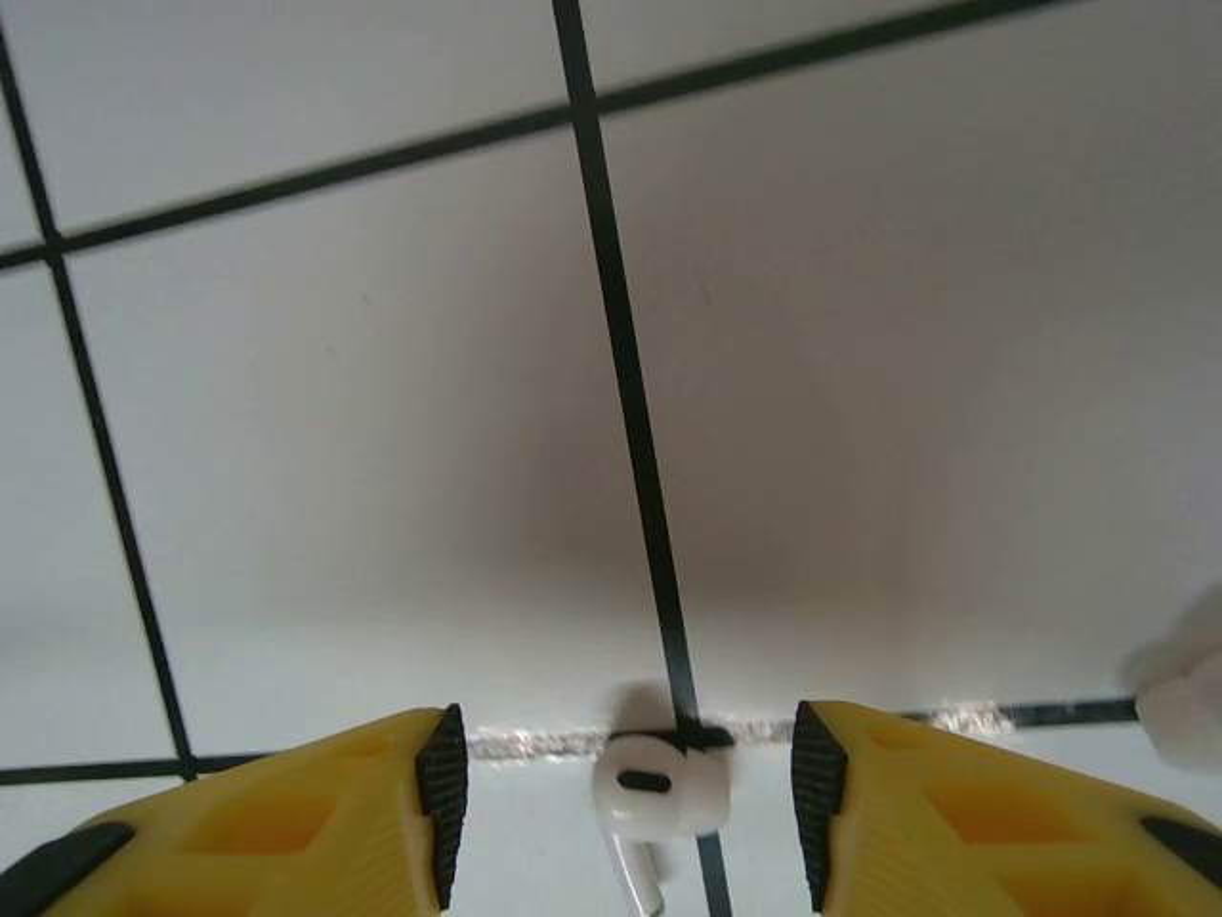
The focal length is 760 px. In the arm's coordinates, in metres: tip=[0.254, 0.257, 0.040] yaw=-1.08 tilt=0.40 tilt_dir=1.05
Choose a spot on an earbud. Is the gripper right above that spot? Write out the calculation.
Earbud: pixel (657, 788)
Going straight down, the gripper lands at: (667, 655)
Gap right in the image ≈ 0.000 m
Gap up in the image ≈ -0.017 m
Image right, in the arm's axes = (cos(yaw), sin(yaw)) = (cos(-1.08), sin(-1.08)) = (0.471, -0.882)
Image up, in the arm's axes = (-sin(yaw), cos(yaw)) = (0.882, 0.471)
Move = gap right × image right + gap up × image up = 0.000 × (0.471, -0.882) + (-0.017) × (0.882, 0.471) = (-0.015, -0.008) m
New position = tip + move = (0.254, 0.257) + (-0.015, -0.008) = (0.239, 0.249) m
Length of the move = √((-0.015)² + (-0.008)²) = 0.017 m
Lined up (within 0.02 m)? 0.017 < 0.02, so yes
